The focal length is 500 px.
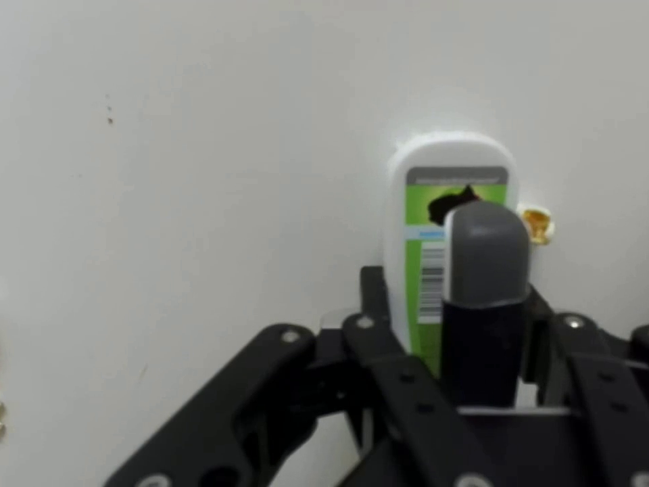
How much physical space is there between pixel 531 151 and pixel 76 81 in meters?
0.15

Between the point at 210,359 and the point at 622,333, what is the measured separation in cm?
15.9

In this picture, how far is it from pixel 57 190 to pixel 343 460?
0.15 meters

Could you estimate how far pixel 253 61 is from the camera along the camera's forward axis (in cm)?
15.5

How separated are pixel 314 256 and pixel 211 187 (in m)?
0.04

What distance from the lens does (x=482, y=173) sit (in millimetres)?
140

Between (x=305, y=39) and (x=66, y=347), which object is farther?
(x=66, y=347)

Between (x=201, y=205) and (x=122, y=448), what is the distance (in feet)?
0.35

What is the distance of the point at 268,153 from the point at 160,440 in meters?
0.10

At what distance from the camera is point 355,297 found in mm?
182

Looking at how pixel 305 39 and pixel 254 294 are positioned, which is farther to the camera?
pixel 254 294

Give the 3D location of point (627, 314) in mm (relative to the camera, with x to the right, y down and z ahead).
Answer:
(117, 27, 187)

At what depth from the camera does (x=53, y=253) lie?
0.17 m

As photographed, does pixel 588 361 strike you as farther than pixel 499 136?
No

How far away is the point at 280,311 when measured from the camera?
18.3cm

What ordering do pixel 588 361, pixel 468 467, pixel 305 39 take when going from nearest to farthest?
pixel 468 467 < pixel 588 361 < pixel 305 39

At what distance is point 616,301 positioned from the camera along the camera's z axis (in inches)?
7.27

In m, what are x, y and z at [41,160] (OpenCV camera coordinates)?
(-0.090, -0.027, 0.164)

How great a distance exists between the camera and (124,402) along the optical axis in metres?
0.19

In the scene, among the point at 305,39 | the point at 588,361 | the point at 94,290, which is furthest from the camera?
the point at 94,290

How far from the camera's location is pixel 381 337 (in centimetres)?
11.8

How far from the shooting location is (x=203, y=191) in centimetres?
16.8

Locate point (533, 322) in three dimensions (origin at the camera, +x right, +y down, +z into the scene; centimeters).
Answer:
(5.6, 2.1, 13.0)
